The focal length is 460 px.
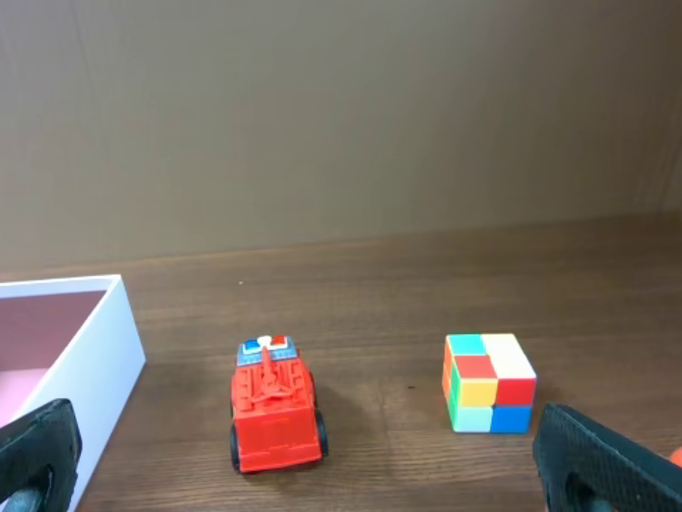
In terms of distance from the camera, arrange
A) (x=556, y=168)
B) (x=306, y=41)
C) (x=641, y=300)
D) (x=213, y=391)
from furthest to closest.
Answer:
(x=556, y=168)
(x=306, y=41)
(x=641, y=300)
(x=213, y=391)

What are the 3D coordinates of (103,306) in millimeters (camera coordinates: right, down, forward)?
(-180, 38, 337)

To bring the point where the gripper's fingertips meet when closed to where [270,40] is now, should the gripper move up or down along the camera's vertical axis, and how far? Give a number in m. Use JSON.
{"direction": "up", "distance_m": 0.280}

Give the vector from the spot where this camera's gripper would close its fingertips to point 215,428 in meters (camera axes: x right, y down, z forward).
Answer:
(-0.087, 0.094, 0.243)

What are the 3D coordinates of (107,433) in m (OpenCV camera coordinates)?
(-0.173, 0.131, 0.329)

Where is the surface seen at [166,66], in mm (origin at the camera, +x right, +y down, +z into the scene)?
(-201, -220, 519)

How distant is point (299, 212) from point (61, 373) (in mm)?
384

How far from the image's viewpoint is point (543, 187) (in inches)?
25.21

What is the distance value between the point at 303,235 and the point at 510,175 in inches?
11.35

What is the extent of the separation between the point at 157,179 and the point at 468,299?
0.403 m

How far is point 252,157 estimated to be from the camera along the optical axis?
1.892 feet

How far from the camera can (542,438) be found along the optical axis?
9.7cm

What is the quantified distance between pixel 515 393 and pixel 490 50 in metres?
0.416

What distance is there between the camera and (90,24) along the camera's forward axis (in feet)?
1.609

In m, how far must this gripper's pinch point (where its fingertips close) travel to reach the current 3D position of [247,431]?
0.191

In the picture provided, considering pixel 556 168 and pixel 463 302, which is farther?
pixel 556 168

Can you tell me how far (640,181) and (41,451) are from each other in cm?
75.0

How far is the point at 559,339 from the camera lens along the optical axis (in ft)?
1.390

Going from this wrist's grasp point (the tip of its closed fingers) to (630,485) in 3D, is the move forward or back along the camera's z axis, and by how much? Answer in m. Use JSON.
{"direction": "back", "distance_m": 0.023}

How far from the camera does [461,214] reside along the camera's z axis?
2.112ft

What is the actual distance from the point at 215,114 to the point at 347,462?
422mm

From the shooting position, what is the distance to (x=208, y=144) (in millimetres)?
563

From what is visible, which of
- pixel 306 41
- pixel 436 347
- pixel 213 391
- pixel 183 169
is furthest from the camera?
pixel 183 169

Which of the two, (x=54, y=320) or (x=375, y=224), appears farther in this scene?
(x=375, y=224)

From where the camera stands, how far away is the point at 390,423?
339 mm

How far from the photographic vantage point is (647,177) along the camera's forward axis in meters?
0.651

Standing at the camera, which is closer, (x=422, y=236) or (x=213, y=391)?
(x=213, y=391)
